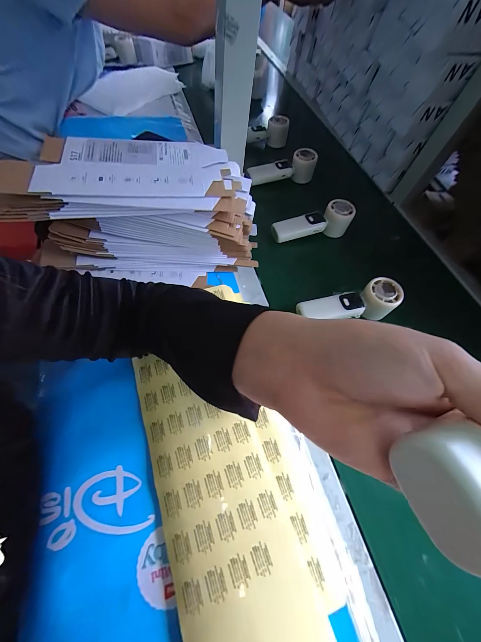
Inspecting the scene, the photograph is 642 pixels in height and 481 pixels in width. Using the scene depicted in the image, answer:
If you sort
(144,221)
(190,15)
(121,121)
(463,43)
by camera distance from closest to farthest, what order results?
(144,221) < (463,43) < (190,15) < (121,121)

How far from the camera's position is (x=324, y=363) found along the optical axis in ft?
0.362

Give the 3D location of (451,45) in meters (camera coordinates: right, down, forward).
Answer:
(0.348, -0.453, 0.403)

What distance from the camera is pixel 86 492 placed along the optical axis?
0.261 meters

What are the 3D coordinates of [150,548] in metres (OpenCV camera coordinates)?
(-0.090, 0.229, 0.246)

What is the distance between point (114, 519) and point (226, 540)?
11.7 cm

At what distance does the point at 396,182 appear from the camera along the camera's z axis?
0.600 m

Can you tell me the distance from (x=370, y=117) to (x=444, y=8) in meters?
0.245

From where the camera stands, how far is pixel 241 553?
23.5cm

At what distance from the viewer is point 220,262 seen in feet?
1.324

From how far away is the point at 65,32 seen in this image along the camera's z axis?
521 mm

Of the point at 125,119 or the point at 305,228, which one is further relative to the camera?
the point at 125,119

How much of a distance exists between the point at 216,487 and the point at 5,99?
2.966 feet

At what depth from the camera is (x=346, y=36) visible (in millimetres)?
618

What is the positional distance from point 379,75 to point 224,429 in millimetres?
830

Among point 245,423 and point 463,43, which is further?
point 463,43

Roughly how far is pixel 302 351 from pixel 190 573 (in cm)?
25.8

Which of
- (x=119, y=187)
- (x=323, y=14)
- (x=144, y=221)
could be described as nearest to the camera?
(x=119, y=187)

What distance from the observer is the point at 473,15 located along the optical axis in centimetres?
36.7

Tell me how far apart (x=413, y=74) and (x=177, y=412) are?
734 mm

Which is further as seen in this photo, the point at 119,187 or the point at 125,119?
the point at 125,119

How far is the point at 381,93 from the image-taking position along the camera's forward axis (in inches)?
22.07

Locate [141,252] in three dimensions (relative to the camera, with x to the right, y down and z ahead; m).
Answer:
(-0.153, -0.106, 0.379)
